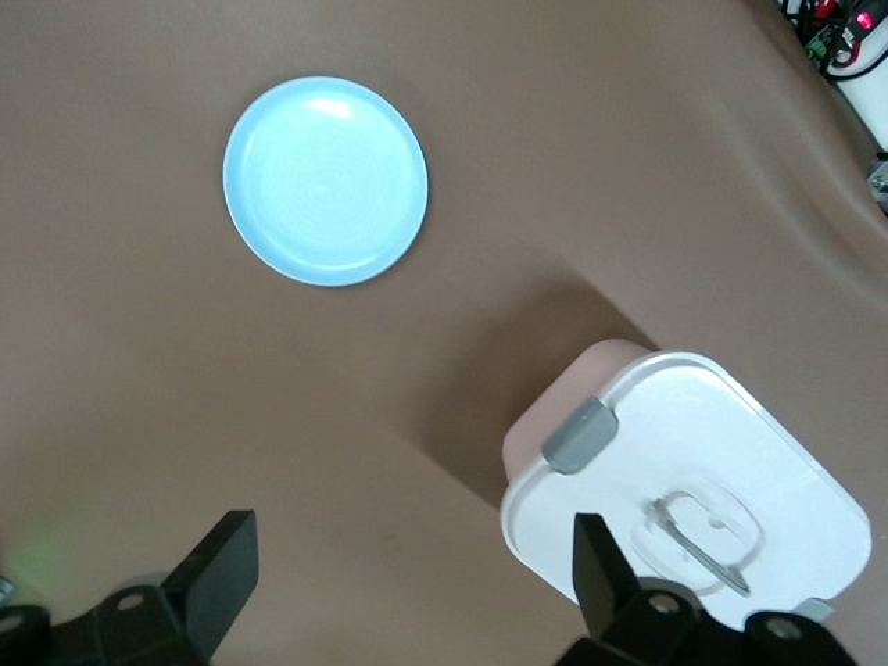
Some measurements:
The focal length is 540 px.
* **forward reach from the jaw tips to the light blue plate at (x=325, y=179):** 35.8 centimeters.
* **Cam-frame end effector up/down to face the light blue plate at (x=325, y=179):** Up.
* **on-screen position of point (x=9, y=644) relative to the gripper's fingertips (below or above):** Below.
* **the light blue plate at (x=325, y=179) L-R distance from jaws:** 10.6 centimeters to the left.
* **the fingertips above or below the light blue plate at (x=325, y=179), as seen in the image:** Below.
